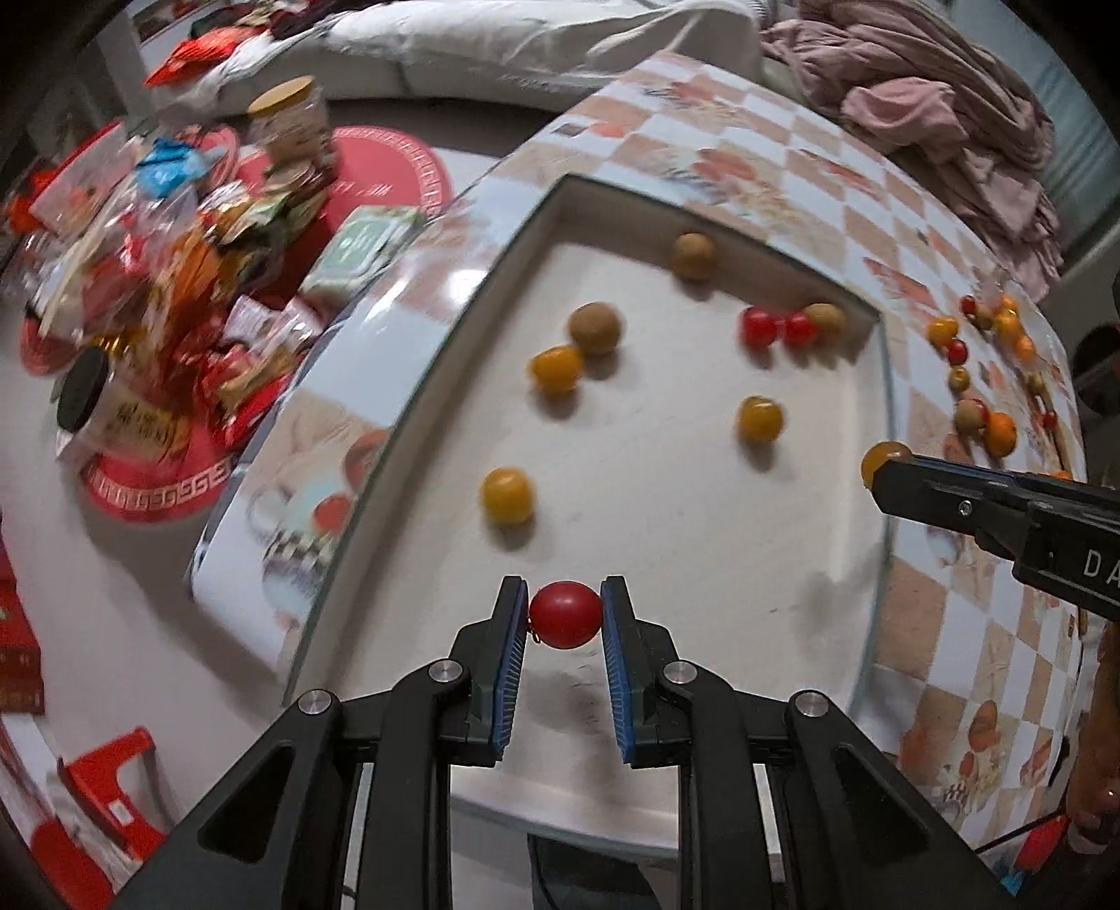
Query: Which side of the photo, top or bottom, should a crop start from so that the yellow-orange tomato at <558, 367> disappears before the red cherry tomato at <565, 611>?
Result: top
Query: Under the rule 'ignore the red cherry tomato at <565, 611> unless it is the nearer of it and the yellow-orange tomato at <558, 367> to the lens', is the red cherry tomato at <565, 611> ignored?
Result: no
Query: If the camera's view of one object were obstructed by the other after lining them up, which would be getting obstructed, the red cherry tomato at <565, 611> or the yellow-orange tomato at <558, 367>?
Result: the yellow-orange tomato
